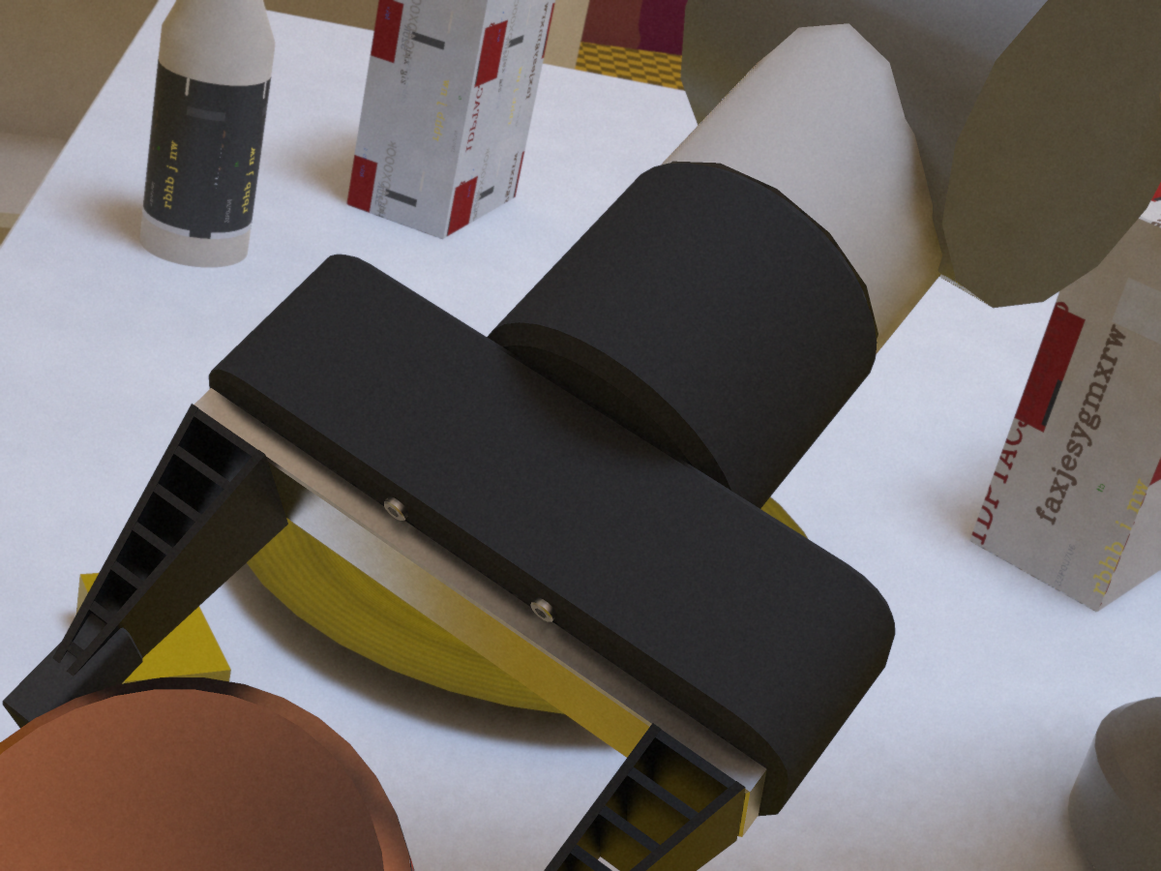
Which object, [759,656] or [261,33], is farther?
[261,33]

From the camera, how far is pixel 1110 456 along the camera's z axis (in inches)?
28.14

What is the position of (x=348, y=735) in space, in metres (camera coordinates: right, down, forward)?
(-0.073, 0.095, 0.563)

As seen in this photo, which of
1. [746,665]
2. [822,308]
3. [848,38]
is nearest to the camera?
[746,665]

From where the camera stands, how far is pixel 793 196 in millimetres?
342

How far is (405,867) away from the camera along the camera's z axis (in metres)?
0.29

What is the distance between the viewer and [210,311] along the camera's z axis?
811 millimetres

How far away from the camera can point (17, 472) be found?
65.7cm

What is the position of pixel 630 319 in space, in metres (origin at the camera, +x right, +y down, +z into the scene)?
(0.009, -0.021, 0.324)

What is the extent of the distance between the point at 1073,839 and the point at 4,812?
1.327ft

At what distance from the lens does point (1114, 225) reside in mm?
393

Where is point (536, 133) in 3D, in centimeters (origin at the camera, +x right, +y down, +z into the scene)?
(-2.8, -19.4, 114.0)

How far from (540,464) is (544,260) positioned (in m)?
0.64

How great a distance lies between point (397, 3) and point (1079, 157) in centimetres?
59.3

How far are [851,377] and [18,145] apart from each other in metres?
1.73

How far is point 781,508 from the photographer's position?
726 mm

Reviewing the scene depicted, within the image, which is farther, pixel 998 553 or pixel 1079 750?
pixel 998 553

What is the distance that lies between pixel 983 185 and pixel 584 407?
9.6 centimetres

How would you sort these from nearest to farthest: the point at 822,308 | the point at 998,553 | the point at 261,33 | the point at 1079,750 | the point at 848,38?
the point at 822,308 < the point at 848,38 < the point at 1079,750 < the point at 998,553 < the point at 261,33

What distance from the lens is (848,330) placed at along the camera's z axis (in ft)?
1.12

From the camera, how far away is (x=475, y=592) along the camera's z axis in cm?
31.8

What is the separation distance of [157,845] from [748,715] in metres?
0.10
